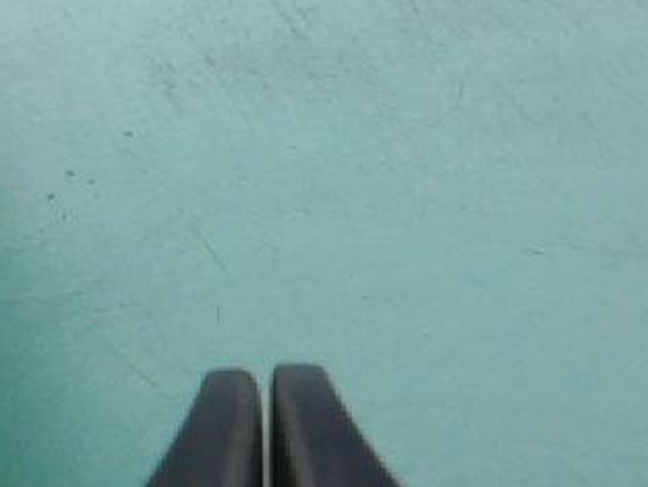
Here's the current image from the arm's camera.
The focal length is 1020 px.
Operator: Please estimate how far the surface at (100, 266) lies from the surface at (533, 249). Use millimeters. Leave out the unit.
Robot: 150
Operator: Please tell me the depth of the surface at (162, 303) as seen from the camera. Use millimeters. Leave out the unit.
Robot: 348
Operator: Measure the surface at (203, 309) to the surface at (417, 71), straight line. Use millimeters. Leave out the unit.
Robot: 142
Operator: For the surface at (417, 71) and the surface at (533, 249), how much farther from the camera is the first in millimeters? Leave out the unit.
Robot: 61
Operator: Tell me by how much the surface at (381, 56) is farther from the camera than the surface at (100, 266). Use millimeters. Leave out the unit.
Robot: 67
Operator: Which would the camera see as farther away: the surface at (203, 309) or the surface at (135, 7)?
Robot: surface at (135, 7)
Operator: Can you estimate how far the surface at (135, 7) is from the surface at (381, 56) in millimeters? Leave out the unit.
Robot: 117
